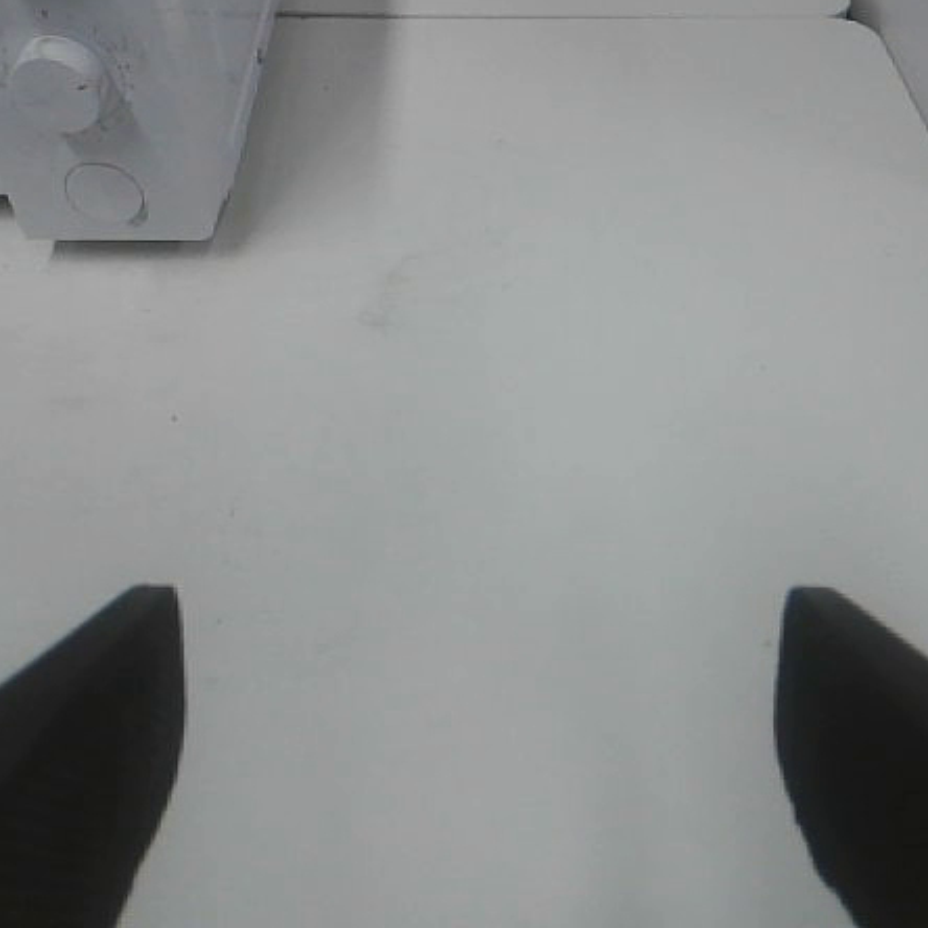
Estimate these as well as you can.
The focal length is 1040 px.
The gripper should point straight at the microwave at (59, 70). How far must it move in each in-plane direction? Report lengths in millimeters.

left: 167 mm, up: 39 mm

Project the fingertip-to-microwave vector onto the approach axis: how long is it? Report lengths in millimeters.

~351 mm

